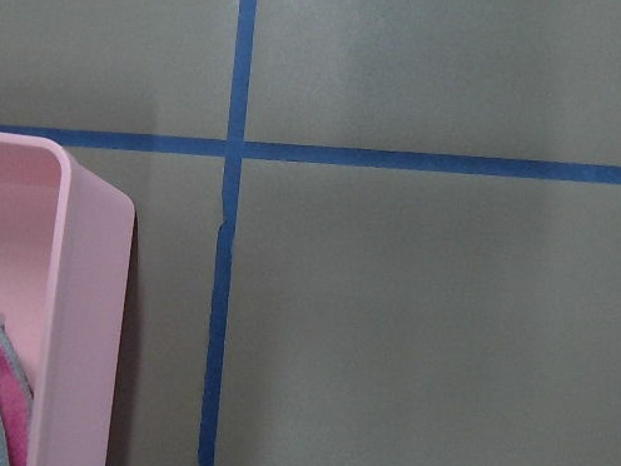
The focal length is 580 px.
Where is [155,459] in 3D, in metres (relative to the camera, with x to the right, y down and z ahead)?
(-0.091, 0.133, 0.336)

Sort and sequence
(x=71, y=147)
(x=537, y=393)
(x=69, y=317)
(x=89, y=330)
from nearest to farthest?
(x=69, y=317) < (x=89, y=330) < (x=537, y=393) < (x=71, y=147)

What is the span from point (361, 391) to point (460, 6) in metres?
0.233

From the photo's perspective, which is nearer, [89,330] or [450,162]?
[89,330]

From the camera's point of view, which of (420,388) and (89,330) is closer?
(89,330)

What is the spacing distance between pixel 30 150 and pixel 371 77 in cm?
19.1

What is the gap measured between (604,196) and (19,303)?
1.146 ft

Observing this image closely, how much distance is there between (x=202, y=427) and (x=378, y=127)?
205mm

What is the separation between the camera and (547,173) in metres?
0.336

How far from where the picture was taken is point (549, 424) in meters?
0.328

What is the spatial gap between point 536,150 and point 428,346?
5.08 inches

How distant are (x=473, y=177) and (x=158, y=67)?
0.199 meters

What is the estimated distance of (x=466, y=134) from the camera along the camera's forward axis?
1.116 feet

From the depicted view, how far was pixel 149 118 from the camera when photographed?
349 millimetres

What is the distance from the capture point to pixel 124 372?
1.117 feet

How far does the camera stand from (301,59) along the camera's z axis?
347 mm

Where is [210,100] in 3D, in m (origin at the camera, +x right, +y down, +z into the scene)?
(-0.060, -0.079, 0.348)

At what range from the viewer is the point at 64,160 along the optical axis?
24.2 cm

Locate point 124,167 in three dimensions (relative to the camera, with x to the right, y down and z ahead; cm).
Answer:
(-11.2, -4.0, 34.8)

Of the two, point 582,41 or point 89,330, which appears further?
point 582,41

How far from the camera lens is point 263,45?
13.73 inches

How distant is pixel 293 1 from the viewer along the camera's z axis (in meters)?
0.350

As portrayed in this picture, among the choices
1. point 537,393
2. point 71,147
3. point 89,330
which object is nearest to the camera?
point 89,330
